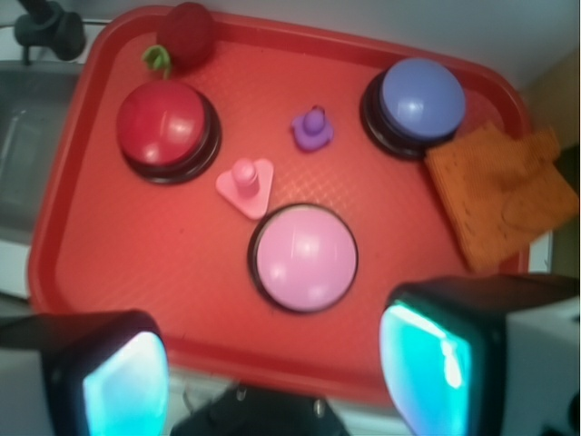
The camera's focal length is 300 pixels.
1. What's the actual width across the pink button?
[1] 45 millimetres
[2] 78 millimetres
[2]
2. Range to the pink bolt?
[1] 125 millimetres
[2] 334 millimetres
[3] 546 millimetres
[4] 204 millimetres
[4]
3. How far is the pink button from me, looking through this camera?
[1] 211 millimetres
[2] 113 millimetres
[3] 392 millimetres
[1]
